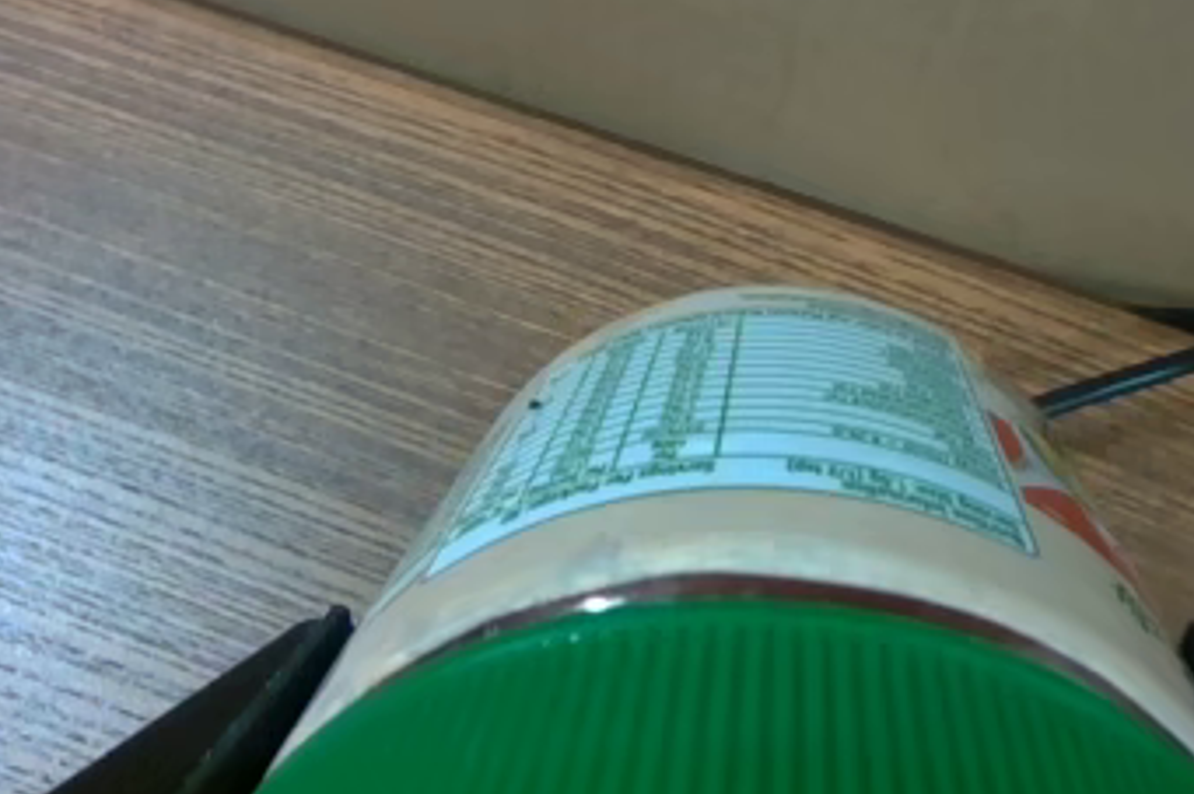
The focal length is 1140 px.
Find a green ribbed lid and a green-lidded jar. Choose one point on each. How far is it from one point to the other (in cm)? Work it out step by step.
Green ribbed lid: at (723, 743), depth: about 5.8 cm
Green-lidded jar: at (754, 655), depth: about 6.2 cm
Gap in the image plane: about 0.3 cm
Depth gap = 6.2 - 5.8 = 0.4 cm
Total distance = sqrt(gap in the image plane^2 + depth gap^2) = sqrt(0.3^2 + 0.4^2) = 0.5 cm
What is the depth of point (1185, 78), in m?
0.192
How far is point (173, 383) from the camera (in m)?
0.230
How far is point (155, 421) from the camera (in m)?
0.226
